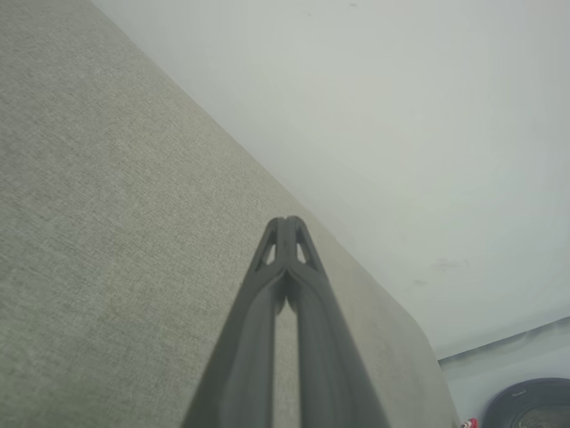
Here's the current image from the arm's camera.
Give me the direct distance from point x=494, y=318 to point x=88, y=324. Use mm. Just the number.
1194
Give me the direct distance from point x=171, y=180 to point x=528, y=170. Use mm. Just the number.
762
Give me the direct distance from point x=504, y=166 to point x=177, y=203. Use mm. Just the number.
709
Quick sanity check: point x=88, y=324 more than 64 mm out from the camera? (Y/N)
Y
